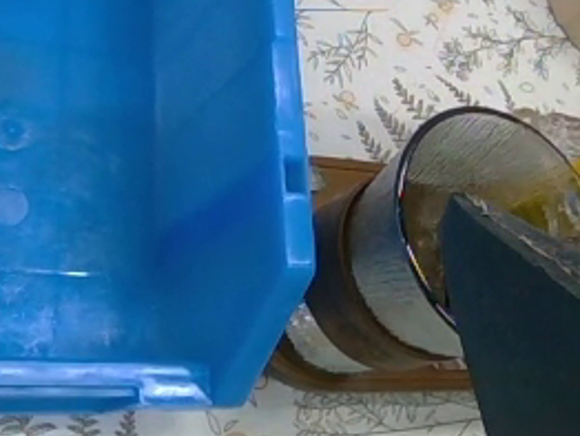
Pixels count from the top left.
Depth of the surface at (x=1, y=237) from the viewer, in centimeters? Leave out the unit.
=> 33.8
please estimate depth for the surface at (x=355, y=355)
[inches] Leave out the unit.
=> 12.5
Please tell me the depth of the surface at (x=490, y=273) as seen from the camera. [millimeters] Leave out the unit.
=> 134
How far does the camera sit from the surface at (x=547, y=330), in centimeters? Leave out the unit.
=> 11.3
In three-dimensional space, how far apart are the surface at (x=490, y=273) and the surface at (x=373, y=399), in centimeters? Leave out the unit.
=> 27.8
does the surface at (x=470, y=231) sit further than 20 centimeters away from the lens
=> nope
